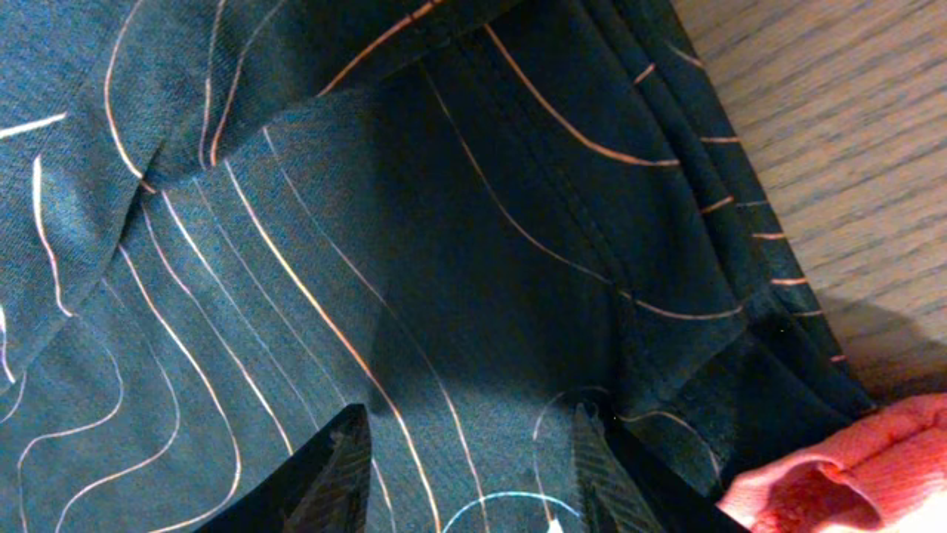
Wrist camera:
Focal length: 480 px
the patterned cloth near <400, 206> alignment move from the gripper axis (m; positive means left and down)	(0.013, -0.043)
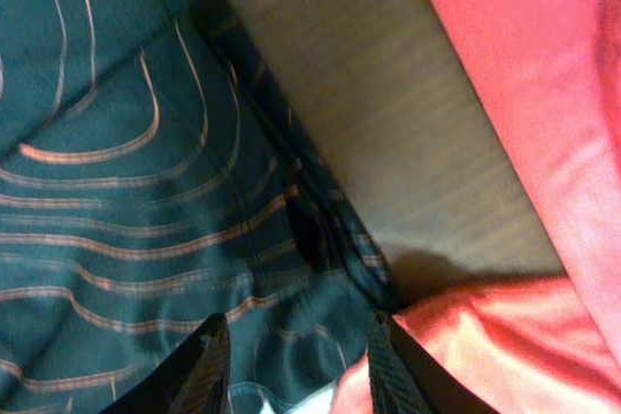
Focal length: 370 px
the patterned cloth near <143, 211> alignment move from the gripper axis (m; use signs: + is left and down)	(0.052, -0.017)
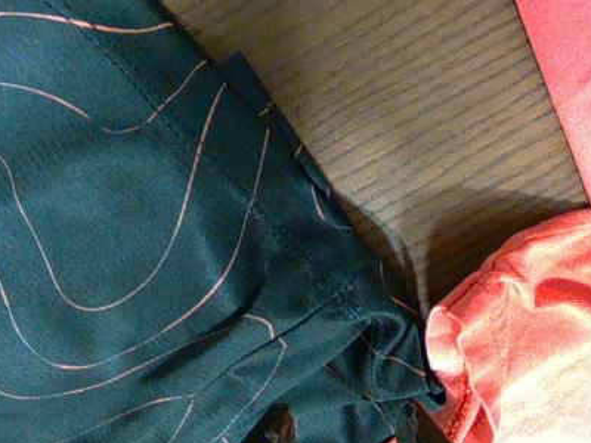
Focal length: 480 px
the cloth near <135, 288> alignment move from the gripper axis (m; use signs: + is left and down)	(0.066, -0.001)
